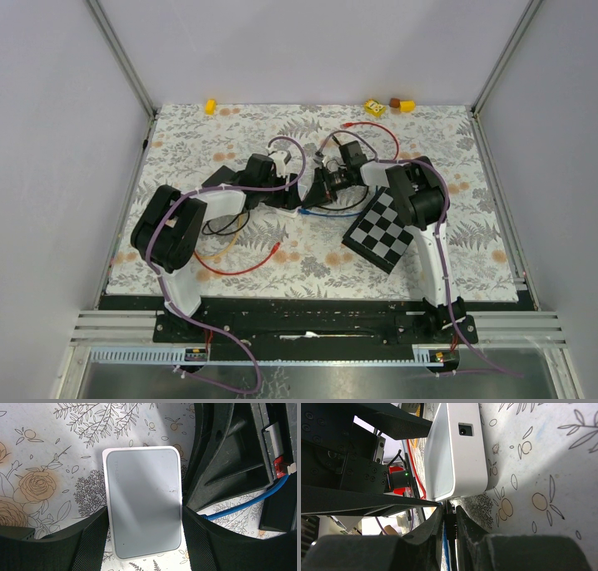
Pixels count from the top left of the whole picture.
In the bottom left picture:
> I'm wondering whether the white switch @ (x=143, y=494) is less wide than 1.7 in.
No.
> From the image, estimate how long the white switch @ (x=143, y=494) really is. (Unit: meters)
Somewhere around 0.100 m.
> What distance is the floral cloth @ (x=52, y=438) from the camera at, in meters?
It's about 0.131 m away.
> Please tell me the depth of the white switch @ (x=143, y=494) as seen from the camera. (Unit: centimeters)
13.6 cm.
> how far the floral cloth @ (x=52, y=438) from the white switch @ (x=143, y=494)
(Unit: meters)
~0.094 m
